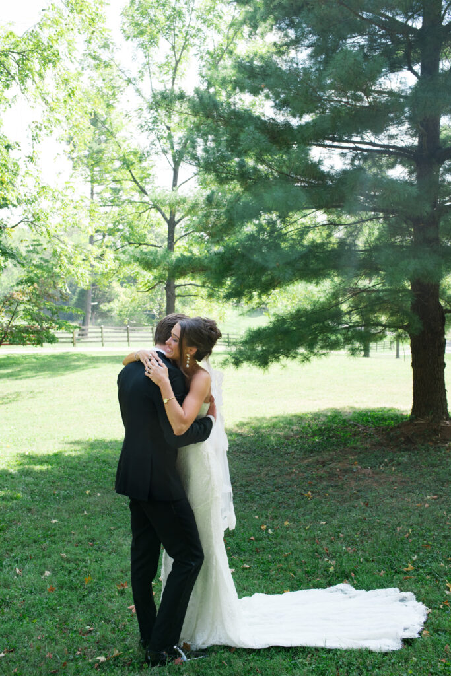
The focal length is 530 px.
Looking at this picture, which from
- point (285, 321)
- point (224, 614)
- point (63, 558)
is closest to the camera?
point (224, 614)

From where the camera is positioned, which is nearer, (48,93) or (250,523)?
(250,523)

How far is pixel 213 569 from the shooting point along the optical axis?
3.18 meters

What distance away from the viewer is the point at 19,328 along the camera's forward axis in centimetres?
1302

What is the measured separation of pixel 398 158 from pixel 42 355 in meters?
18.7

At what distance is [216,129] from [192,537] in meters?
6.01

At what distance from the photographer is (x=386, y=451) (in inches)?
316

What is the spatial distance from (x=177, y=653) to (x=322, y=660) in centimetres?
84

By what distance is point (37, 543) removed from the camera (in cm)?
528

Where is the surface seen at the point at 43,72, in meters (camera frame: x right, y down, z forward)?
(-4.44, -6.50, 13.06)

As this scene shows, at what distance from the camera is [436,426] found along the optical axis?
27.1 feet

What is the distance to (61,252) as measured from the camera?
47.8ft

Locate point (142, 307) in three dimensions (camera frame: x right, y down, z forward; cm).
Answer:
(-645, -240, 4172)

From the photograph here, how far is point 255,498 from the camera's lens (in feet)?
22.0

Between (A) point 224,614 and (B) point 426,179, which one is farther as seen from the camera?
(B) point 426,179

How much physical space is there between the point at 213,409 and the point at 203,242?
5.50 m

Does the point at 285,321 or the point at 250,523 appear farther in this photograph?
the point at 285,321

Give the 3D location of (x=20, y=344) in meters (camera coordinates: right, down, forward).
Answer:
(-5.02, 0.15, 13.08)

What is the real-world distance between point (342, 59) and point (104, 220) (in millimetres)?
16078

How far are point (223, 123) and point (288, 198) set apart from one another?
2.19 meters

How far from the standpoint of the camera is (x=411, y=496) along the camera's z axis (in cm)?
620

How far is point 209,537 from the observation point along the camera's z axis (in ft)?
10.3

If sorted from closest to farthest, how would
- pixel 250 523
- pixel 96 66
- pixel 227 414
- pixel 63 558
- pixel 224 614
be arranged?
pixel 224 614
pixel 63 558
pixel 250 523
pixel 227 414
pixel 96 66
